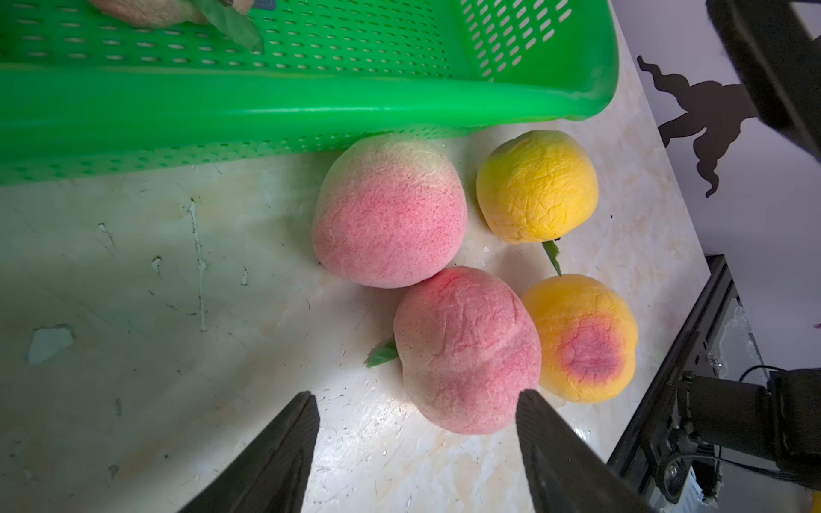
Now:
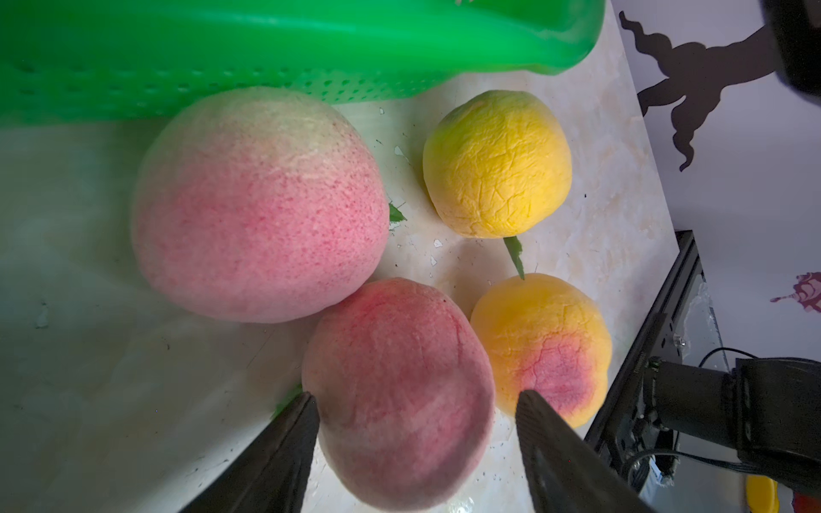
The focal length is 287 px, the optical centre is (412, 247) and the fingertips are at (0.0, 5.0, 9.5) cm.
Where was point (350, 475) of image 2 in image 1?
[438, 393]
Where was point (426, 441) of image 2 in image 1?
[495, 368]
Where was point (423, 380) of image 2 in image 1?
[492, 326]
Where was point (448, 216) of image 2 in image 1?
[499, 225]
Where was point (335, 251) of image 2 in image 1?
[443, 233]
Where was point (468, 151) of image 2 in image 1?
[517, 174]
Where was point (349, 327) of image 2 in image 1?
[437, 291]
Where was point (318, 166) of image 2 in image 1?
[437, 180]
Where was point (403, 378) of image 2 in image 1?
[478, 323]
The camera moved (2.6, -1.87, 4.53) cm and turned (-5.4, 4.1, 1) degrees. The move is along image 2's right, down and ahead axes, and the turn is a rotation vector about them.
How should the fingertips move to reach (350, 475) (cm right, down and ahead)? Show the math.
In image 1: (438, 393)
Lens distortion: small
Corrected for the turn = (438, 393) rotated by (5.4, -4.1, -1) degrees = (419, 360)
Parallax in y = 360 - 475 = -115 px
Pixels from centre = 360 - 247 = 113 px
Depth = (focal length * move down - pixels from centre * move ahead) / parallax = (287 * (-1.87) - 113 * 4.53) / (-115) = (-536.69 - 511.89) / (-115) = -1048.58 / (-115) = 9.1 cm
Right of the camera ~ -2.0 cm
Down from the camera ~ 6.8 cm
From the fingertips = (right, down, depth) - fingertips = (-2.0, 6.8, 9.1) - (0.0, 5.0, 9.5) = (-2.0, 1.8, -0.4) cm
Would the fingertips close on that exact spot? maybe
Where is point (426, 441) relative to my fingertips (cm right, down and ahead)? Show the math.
In image 1: (495, 368)
Lens distortion: small
Corrected for the turn = (495, 368) rotated by (5.4, -4.1, -1) degrees = (473, 334)
Parallax in y = 334 - 441 = -107 px
Pixels from centre = 334 - 247 = 87 px
Depth = (focal length * move down - pixels from centre * move ahead) / parallax = (287 * (-1.87) - 87 * 4.53) / (-107) = (-536.69 - 394.11) / (-107) = -930.8 / (-107) = 8.7 cm
Right of the camera ~ 0.4 cm
Down from the camera ~ 5.5 cm
From the fingertips = (right, down, depth) - fingertips = (0.4, 5.5, 8.7) - (0.0, 5.0, 9.5) = (0.4, 0.5, -0.8) cm
Would the fingertips close on that exact spot? yes
